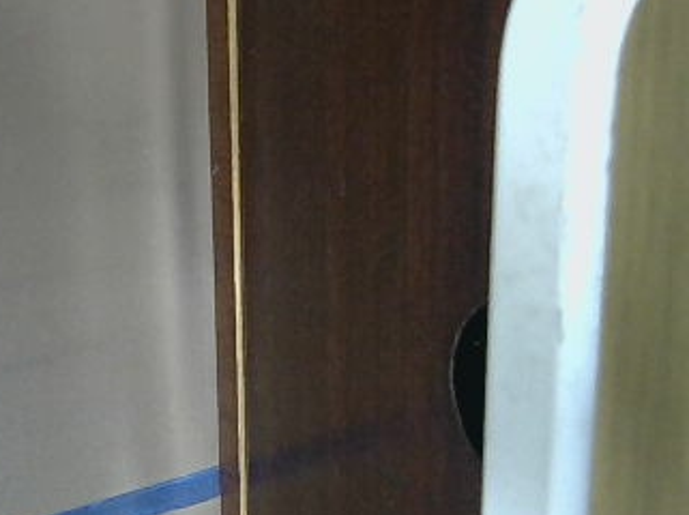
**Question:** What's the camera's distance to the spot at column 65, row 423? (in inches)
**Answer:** 10.3 in

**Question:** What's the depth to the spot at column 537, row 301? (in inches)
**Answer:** 5.1 in

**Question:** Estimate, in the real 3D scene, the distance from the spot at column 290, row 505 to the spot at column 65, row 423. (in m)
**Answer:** 0.064 m

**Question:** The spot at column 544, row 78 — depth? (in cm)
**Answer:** 12.3 cm

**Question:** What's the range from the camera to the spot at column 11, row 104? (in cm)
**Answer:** 23.6 cm

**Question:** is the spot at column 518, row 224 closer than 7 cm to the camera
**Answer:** no

